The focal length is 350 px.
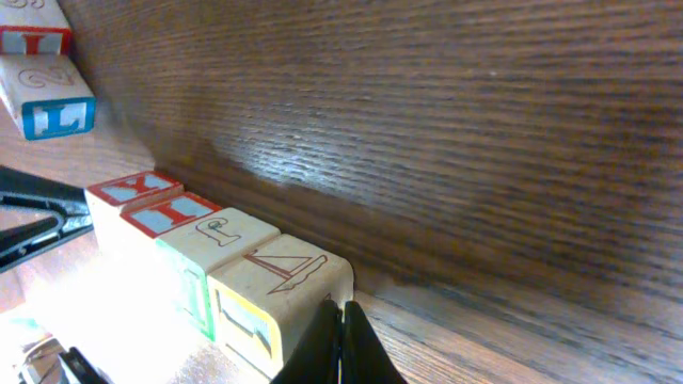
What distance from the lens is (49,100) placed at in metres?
0.168

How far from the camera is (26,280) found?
63.9 centimetres

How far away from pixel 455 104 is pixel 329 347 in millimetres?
56

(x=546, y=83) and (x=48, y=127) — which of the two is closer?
(x=546, y=83)

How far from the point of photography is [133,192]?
0.143 m

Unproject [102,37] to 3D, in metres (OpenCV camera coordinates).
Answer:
(-0.111, -0.072, 0.162)

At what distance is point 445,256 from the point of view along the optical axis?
0.278 feet

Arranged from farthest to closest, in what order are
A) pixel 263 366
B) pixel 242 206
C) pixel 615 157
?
pixel 242 206 → pixel 263 366 → pixel 615 157

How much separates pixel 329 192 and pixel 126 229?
8.1 cm

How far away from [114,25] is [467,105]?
0.520 ft

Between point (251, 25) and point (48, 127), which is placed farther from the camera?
point (48, 127)

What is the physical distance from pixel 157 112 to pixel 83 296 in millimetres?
322

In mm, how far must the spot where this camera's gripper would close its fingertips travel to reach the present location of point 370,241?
23

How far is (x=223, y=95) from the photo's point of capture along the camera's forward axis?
11.9 centimetres

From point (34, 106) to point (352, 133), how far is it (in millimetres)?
170

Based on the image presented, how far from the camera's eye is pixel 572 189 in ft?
0.210

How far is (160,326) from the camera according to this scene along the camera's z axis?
23.7cm

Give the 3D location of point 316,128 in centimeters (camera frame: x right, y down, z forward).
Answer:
(-0.6, -1.8, 9.8)

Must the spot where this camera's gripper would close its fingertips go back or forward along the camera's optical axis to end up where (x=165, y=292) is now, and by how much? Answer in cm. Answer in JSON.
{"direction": "forward", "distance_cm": 2.7}

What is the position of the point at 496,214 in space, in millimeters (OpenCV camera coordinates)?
(34, 5, 74)

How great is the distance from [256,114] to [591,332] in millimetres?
103

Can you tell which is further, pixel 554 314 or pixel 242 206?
pixel 242 206

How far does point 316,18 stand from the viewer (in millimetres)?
87

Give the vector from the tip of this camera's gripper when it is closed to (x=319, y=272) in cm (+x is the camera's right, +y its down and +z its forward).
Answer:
(-0.5, -1.2, 0.3)

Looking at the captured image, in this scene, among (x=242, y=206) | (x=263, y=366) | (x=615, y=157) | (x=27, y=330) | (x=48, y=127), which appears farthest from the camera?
(x=27, y=330)

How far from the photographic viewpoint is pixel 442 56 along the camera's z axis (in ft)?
0.233

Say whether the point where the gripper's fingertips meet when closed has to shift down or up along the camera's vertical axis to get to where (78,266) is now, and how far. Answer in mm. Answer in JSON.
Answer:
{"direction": "down", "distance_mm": 40}
